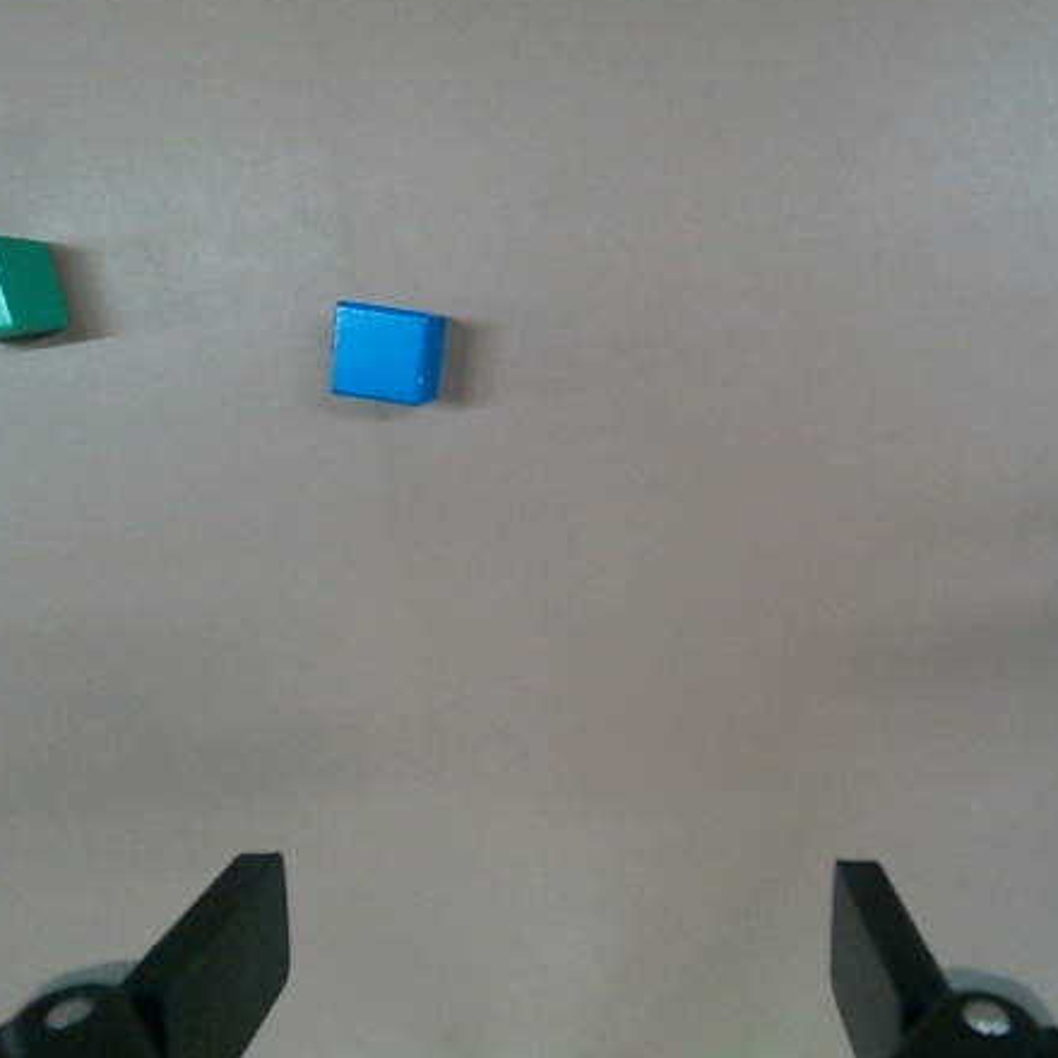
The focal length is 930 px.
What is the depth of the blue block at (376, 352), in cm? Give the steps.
Actual size ≈ 5.7 cm
Endpoints: (334, 347), (441, 362)
Size in pixels = √((441 − 334)² + (362 − 347)²) = 108 px
Depth = focal length × actual size ÷ size in pixels = 930 × 5.7 ÷ 108 = 49.1 cm
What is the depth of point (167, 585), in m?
0.575
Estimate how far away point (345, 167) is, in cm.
51.7
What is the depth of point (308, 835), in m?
0.612
